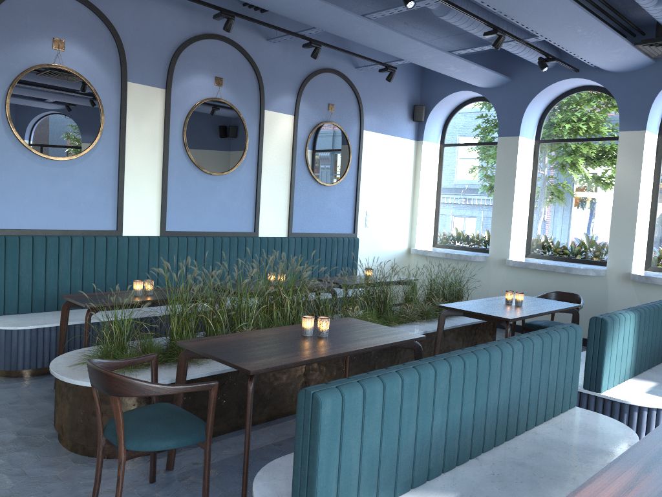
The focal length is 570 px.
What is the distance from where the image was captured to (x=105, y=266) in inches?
221

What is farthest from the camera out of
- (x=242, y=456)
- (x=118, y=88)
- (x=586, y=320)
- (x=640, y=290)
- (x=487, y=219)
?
(x=487, y=219)

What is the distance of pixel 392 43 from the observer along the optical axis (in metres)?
6.32

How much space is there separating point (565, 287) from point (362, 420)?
613cm

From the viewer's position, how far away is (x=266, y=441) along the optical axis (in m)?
3.78

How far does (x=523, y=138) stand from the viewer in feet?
26.1

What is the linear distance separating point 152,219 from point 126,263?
0.55m

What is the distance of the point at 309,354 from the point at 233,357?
1.38 feet

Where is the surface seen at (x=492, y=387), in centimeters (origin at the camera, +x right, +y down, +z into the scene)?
(76, 65, 270)

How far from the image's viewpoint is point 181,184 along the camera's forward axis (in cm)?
621

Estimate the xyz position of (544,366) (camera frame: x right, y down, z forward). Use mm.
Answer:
(1145, 634, 3082)

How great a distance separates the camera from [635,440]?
9.81 feet

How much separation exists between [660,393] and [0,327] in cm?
494

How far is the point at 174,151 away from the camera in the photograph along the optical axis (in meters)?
6.10

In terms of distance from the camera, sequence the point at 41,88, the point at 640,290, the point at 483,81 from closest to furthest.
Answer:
1. the point at 41,88
2. the point at 640,290
3. the point at 483,81

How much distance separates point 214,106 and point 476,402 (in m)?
4.83

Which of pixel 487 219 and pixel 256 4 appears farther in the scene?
pixel 487 219

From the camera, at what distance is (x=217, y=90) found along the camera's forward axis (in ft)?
21.0

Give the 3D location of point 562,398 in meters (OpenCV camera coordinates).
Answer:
(1.33, 0.86, 3.30)

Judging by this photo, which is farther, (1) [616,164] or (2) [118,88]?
(1) [616,164]

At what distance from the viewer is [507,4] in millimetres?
4926

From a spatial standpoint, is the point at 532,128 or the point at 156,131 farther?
the point at 532,128

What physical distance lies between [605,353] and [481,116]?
5770 mm
